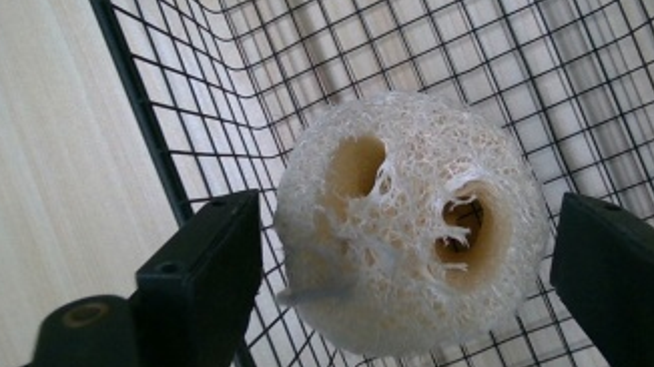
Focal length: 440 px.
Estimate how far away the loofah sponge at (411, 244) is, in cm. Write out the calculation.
True span: about 5.8 cm
Edge pixels: (411, 95), (411, 353)
Span in pixels = 353 - 95 = 258 px
Depth = focal length * true span / span in pixels = 440 * 5.8 / 258 = 9.9 cm
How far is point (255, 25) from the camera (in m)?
0.181
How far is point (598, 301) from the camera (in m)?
0.081
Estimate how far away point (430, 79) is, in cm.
17.3
